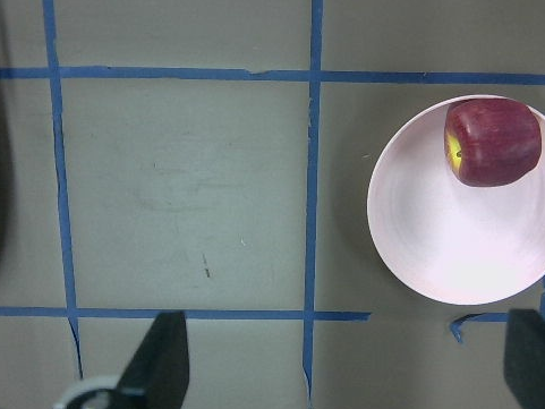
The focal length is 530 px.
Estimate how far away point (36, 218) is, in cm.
50.9
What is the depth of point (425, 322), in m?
0.537
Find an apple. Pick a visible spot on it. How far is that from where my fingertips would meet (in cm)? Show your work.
Where the fingertips would meet: pixel (345, 324), depth ≈ 15.9 cm
Apple: pixel (493, 141), depth ≈ 42.0 cm
Ahead = object depth - fingertip depth = 42.0 - 15.9 = 26.1 cm
Right of the fingertips ≈ 13.6 cm
Down from the fingertips ≈ -8.2 cm
Straight-line distance = sqrt(ahead^2 + right^2 + down^2) = sqrt(26.1^2 + 13.6^2 + (-8.2)^2) = 30.6 cm
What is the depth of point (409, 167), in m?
0.496
